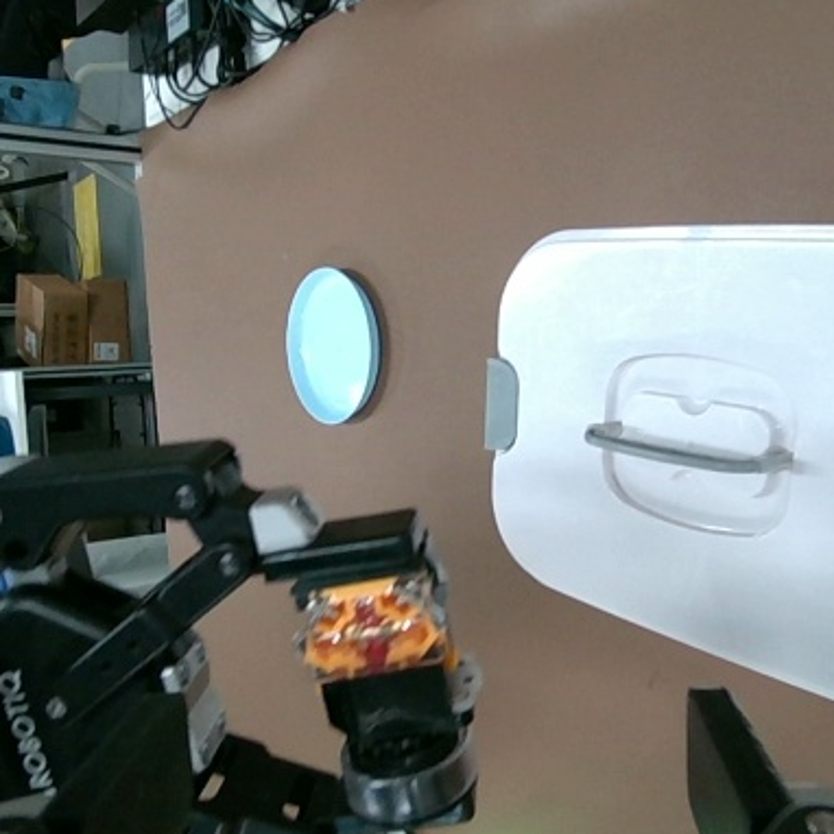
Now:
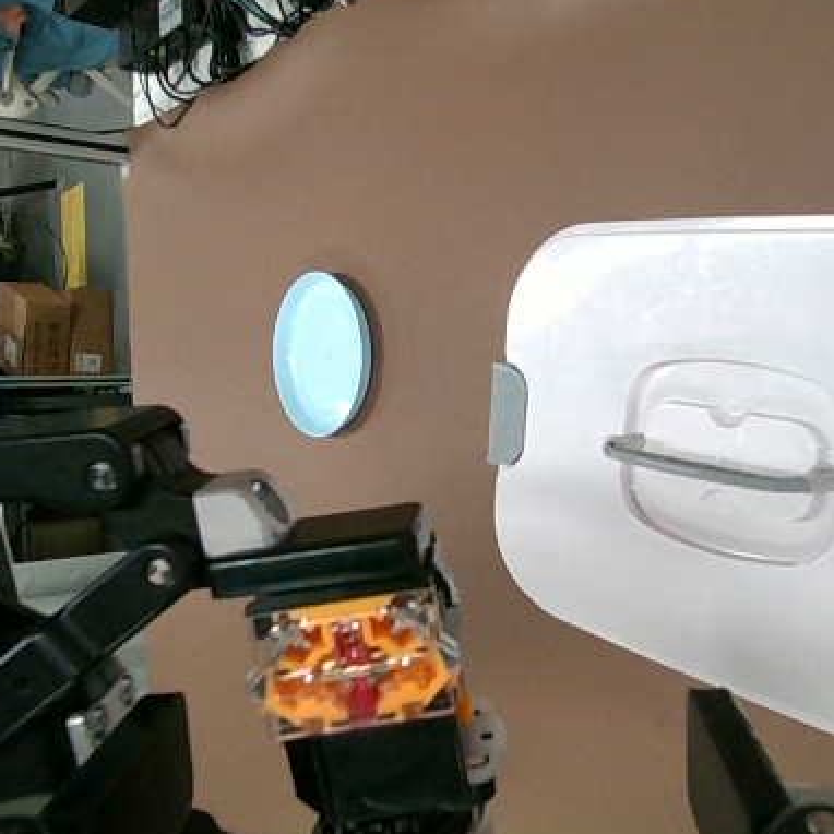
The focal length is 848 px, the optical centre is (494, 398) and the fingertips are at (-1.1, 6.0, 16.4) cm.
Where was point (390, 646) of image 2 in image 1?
[395, 614]
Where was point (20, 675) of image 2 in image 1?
[131, 640]
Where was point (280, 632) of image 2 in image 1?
[315, 606]
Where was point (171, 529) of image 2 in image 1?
[234, 533]
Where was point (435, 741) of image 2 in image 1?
[428, 682]
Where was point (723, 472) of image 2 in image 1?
[689, 456]
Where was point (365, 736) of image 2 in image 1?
[378, 679]
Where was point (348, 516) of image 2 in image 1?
[362, 519]
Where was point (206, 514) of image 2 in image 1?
[259, 522]
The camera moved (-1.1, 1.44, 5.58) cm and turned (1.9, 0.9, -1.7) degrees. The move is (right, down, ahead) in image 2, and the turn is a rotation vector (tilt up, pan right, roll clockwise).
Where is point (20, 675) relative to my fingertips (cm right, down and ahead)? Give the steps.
Match in image 1: (131, 640)
Lens distortion: small
Without the rotation = (131, 640) rotated by (-1.9, -0.9, 1.7) degrees = (104, 661)
Shift in x = 104 - 20 = 84 px
Pixels from centre = 104 - 494 = -390 px
Depth = (focal length * move right - pixels from centre * move ahead) / shift = (848 * (-1.1) - (-390) * 5.58) / 84 = (-932.8 - (-2176.2)) / 84 = 1243.4 / 84 = 14.8 cm
Right of the camera = (x - centre x) * depth / focal length = (20 - 494) * 14.8 / 848 = -8.3 cm
Down from the camera = (y - centre y) * depth / focal length = (675 - 398) * 14.8 / 848 = 4.8 cm
From the fingertips = (right, down, depth) - fingertips = (-8.3, 4.8, 14.8) - (-1.1, 6.0, 16.4) = (-7.2, -1.2, -1.6) cm
Between the fingers? no
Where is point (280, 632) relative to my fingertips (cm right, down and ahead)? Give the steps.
Match in image 1: (315, 606)
Lens distortion: small
Without the rotation = (315, 606) rotated by (-1.9, -0.9, 1.7) degrees = (293, 631)
Shift in x = 293 - 280 = 13 px
Pixels from centre = 293 - 494 = -201 px
Depth = (focal length * move right - pixels from centre * move ahead) / shift = (848 * (-1.1) - (-201) * 5.58) / 13 = (-932.8 - (-1121.58)) / 13 = 188.78 / 13 = 14.5 cm
Right of the camera = (x - centre x) * depth / focal length = (280 - 494) * 14.5 / 848 = -3.7 cm
Down from the camera = (y - centre y) * depth / focal length = (632 - 398) * 14.5 / 848 = 4.0 cm
From the fingertips = (right, down, depth) - fingertips = (-3.7, 4.0, 14.5) - (-1.1, 6.0, 16.4) = (-2.6, -2.0, -1.9) cm
Between the fingers? no
